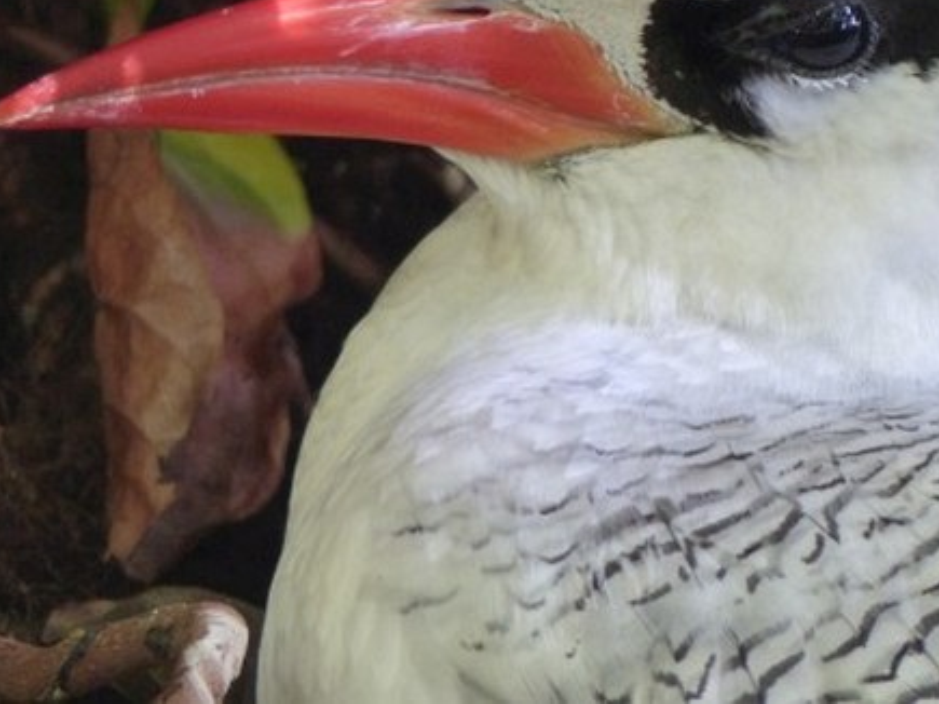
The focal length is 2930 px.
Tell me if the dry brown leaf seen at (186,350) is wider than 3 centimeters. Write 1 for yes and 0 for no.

0

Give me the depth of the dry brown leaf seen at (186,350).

around 0.289 meters

